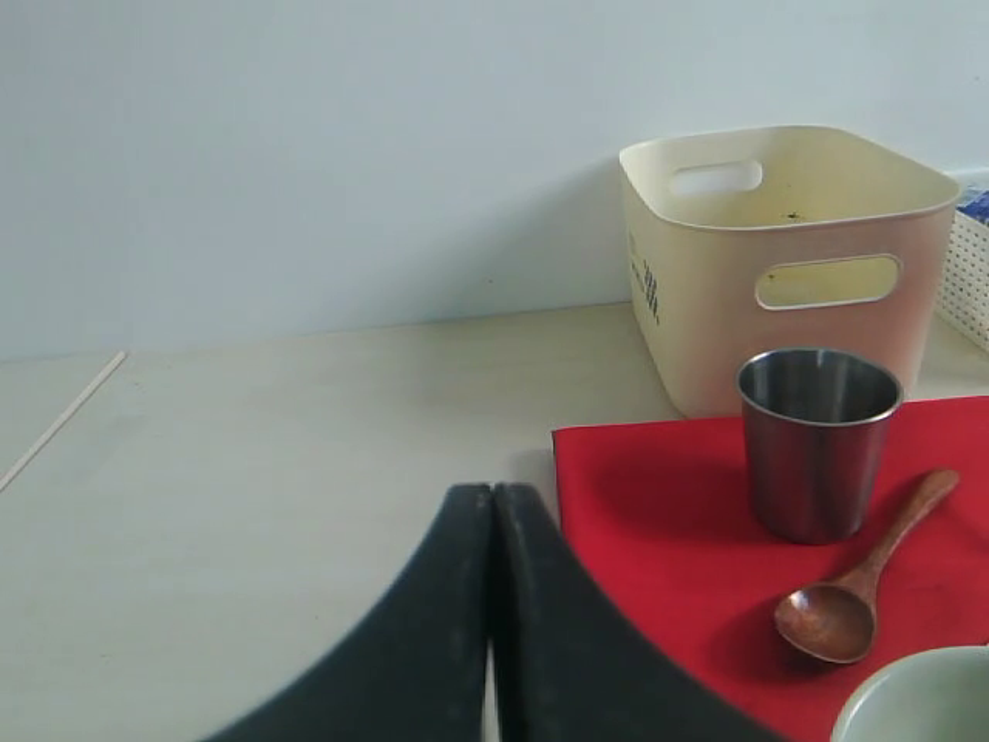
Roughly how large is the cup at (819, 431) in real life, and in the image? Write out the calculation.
True span ≈ 9.7 cm
Edge pixels: (819, 348), (819, 543)
Apparent span = 543 − 348 = 195 px
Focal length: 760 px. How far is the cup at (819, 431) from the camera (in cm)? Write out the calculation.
Depth = focal length × true span ÷ apparent span = 760 × 9.7 ÷ 195 = 37.8 cm
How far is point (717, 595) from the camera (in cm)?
35.4
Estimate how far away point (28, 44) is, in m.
0.575
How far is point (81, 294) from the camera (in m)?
0.675
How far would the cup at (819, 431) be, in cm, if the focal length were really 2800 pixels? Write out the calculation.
Depth = focal length × true span ÷ apparent span = 2800 × 9.7 ÷ 195 = 139.3 cm
